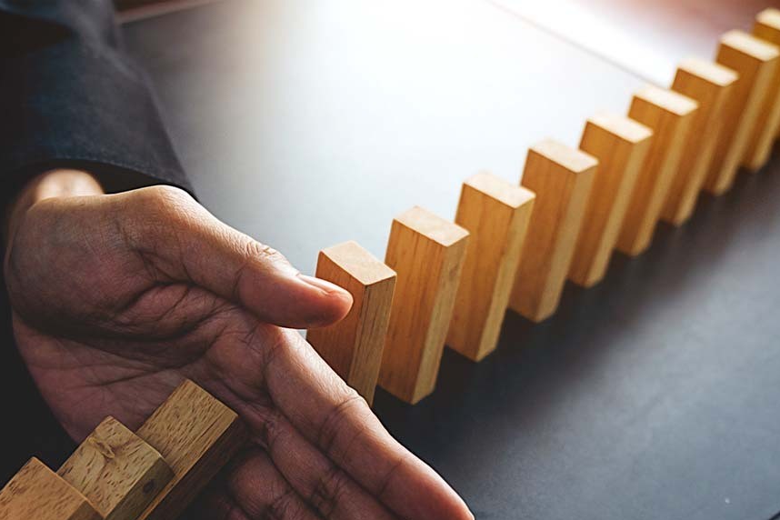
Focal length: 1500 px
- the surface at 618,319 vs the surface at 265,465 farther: surface at 618,319
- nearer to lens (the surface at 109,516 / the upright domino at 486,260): surface at 109,516
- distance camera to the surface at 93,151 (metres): 0.547
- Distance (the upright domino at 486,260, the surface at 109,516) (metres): 0.178
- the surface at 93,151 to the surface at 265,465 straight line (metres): 0.157
